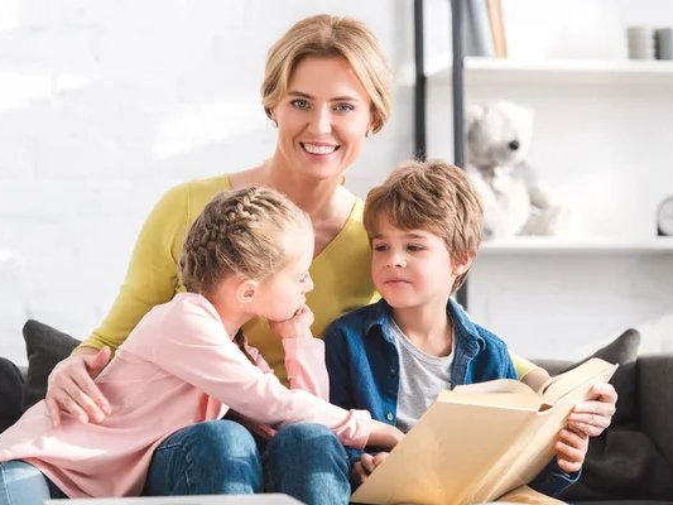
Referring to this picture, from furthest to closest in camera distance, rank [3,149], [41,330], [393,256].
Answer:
[3,149]
[41,330]
[393,256]

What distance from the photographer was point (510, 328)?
19.6 feet

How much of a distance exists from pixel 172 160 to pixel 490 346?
6.73 ft

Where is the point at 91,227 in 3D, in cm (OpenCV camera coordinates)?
(-63, -6, 546)

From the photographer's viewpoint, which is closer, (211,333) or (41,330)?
(211,333)

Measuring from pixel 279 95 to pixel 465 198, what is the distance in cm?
37

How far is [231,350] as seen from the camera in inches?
120

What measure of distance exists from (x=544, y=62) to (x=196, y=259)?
265 centimetres

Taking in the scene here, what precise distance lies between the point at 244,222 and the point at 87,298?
2382 millimetres

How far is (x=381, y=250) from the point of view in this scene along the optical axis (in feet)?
11.9

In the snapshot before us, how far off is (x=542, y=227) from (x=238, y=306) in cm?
260

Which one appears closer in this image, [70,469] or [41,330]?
[70,469]

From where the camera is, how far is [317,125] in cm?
361

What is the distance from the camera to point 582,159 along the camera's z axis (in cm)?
601

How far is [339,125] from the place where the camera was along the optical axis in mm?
3649

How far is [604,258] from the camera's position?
6.02 metres

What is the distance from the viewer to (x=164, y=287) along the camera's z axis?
3.65m

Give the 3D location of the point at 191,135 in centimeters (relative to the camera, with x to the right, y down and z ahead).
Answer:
(-38, -31, 558)

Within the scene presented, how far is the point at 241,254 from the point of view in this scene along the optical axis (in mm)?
3116

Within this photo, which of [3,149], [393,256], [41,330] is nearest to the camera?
[393,256]

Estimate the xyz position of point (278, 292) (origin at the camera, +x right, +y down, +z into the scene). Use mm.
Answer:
(-87, 60, 3198)

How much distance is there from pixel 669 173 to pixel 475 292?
0.67 metres

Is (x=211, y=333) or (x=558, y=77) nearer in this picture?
(x=211, y=333)
